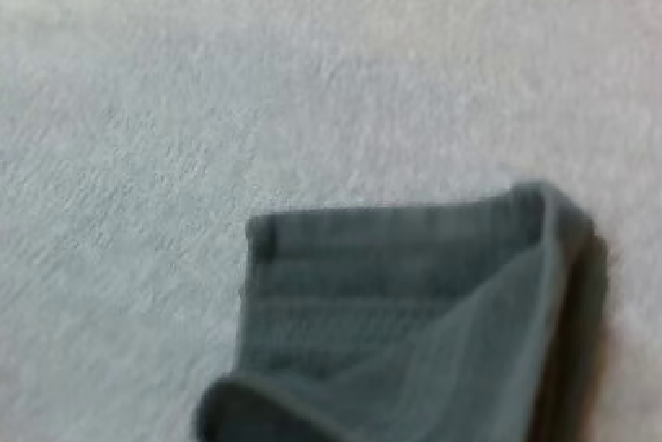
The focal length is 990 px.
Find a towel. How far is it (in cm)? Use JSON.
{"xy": [390, 424], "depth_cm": 39.7}
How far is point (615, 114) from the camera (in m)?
0.405
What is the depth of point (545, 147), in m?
0.412
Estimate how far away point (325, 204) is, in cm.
44.5
